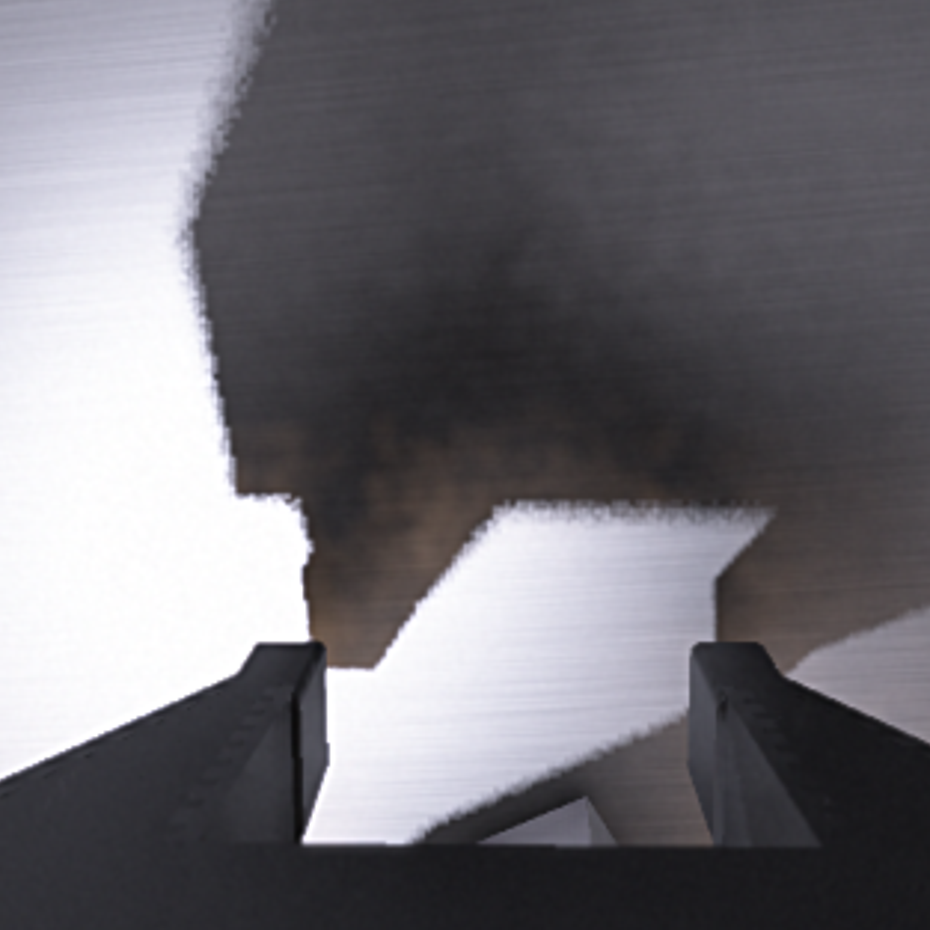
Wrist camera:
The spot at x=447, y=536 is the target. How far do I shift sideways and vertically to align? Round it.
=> 0.01 m to the left, 0.02 m up.
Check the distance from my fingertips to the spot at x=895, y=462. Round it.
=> 0.06 m.
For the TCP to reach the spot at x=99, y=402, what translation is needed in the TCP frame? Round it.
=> 0.05 m to the left, 0.04 m up, 0.01 m forward.
